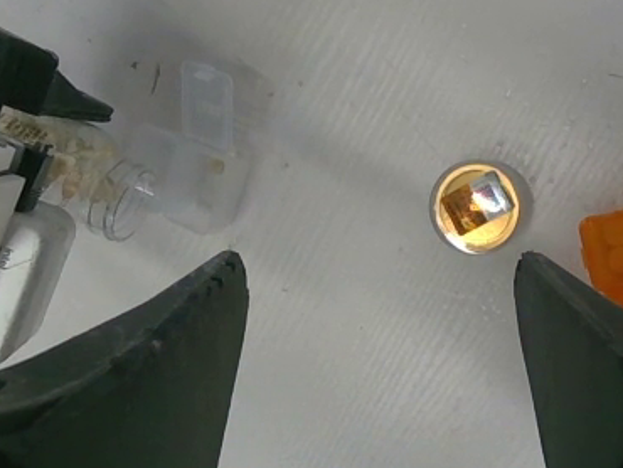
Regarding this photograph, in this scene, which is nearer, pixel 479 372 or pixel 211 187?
pixel 479 372

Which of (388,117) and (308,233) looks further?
(308,233)

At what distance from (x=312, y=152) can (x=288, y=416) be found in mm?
128

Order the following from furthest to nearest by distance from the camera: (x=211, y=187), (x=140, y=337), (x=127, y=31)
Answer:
(x=127, y=31), (x=211, y=187), (x=140, y=337)

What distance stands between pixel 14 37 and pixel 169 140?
0.447 ft

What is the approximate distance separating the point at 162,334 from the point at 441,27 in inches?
8.72

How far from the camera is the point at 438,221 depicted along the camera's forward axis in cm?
27.4

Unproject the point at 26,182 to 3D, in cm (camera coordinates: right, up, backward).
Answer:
(-7.6, 1.4, -18.5)

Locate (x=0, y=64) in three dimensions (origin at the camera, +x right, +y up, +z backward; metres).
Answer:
(-0.097, 0.053, -0.213)

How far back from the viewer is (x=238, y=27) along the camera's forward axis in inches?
12.82

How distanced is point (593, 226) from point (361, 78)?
12.3 cm

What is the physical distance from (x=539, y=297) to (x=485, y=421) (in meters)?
0.173

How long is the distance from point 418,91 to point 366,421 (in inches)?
5.99

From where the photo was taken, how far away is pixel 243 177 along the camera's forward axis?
0.328 metres

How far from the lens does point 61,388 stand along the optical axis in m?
0.078

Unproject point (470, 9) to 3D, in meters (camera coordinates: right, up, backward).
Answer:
(0.068, 0.097, -0.271)

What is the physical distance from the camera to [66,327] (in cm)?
38.8

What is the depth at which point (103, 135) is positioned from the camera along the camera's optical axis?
1.017 feet

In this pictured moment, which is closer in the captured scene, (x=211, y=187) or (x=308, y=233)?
(x=308, y=233)

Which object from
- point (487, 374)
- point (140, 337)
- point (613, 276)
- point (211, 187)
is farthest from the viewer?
point (211, 187)

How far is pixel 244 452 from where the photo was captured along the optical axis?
13.29 inches

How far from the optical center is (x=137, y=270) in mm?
362

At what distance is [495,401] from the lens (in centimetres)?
27.7
